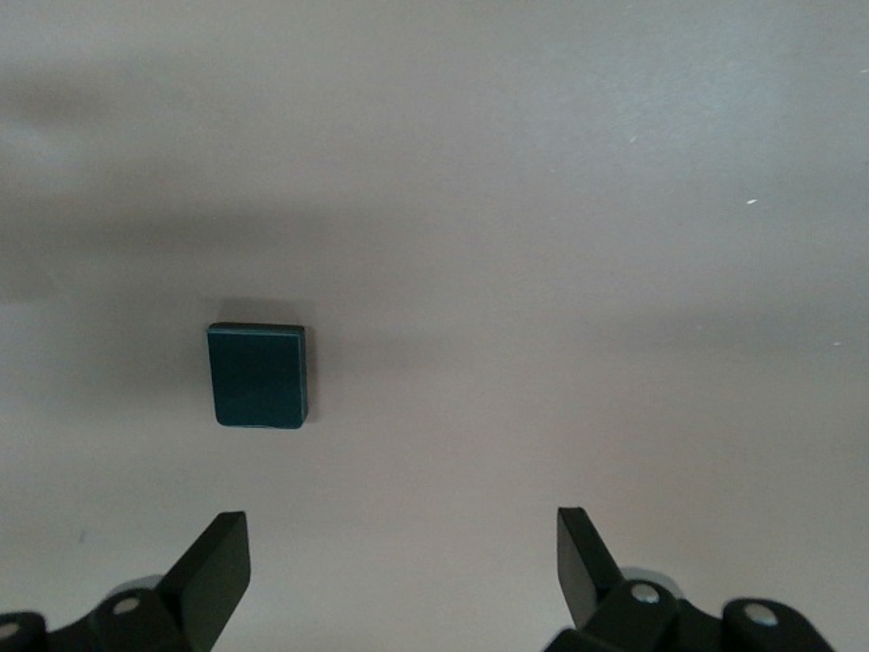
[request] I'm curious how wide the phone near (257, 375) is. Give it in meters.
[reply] 0.073 meters.
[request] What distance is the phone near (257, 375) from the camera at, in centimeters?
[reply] 40.2 centimeters.
